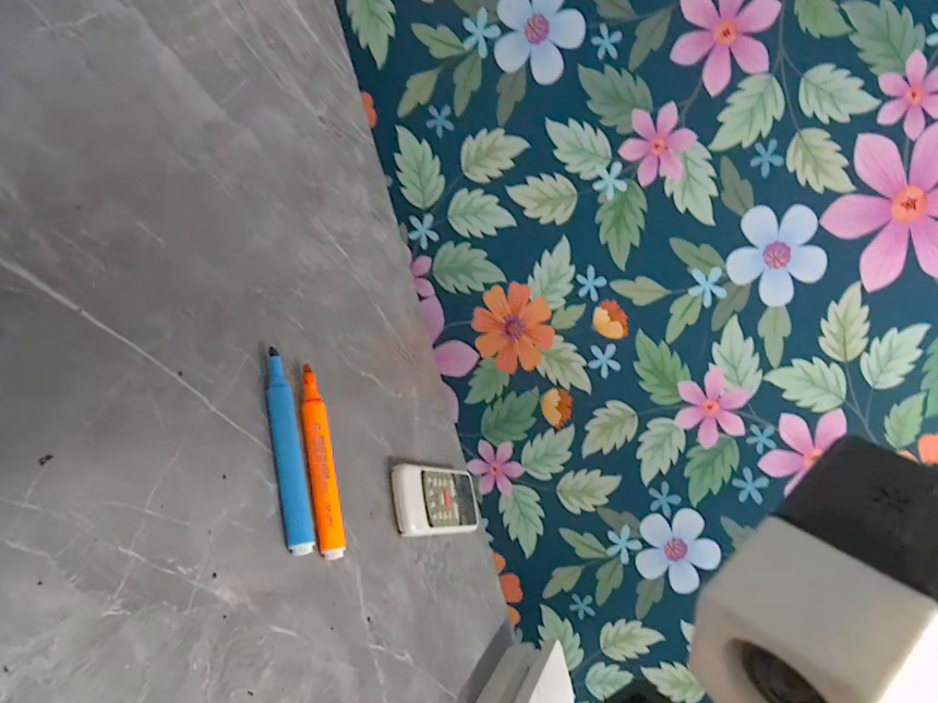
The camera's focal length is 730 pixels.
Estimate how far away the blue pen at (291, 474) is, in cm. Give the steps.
Physical size ≈ 12.1 cm
Edge pixels: (274, 349), (303, 554)
Apparent size = √((303 − 274)² + (554 − 349)²) = 207 px
Distance from the camera = focal length × physical size ÷ apparent size = 730 × 12.1 ÷ 207 = 42.7 cm
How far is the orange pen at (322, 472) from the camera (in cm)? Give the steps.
Physical size ≈ 12.2 cm
Edge pixels: (307, 365), (334, 558)
Apparent size = √((334 − 307)² + (558 − 365)²) = 195 px
Distance from the camera = focal length × physical size ÷ apparent size = 730 × 12.2 ÷ 195 = 45.7 cm
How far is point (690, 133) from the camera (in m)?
0.683
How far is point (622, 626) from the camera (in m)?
0.811
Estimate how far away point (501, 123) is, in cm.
72.0
